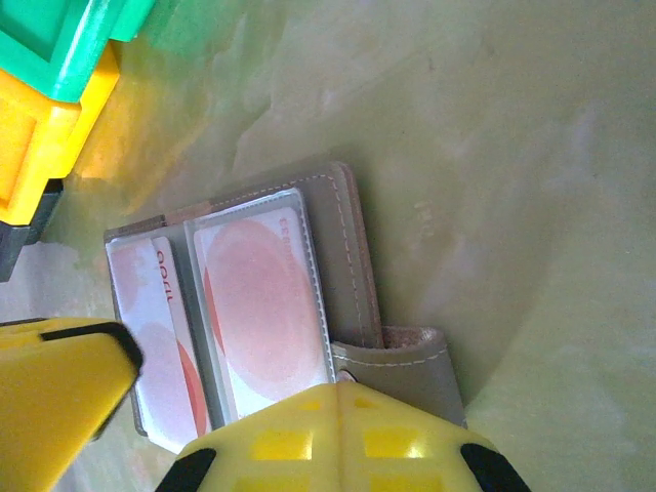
<question>For this image, determine the depth of the surface at (487, 24).</question>
<answer>2.8 inches</answer>
<question>From this vantage point, how far off is the surface at (174, 220)?</question>
<answer>5.7 inches</answer>
<question>Quick sanity check: the surface at (86, 475) more than 5.2 inches out from the camera? Yes or no?</question>
<answer>Yes</answer>
<question>Given the surface at (165, 354) and the surface at (345, 220), return the one closer to the camera.</question>
<answer>The surface at (345, 220)</answer>
<question>Say the depth of the surface at (415, 412).</question>
<answer>2.9 inches</answer>
<question>The surface at (500, 268) — depth?</question>
<answer>3.0 inches</answer>
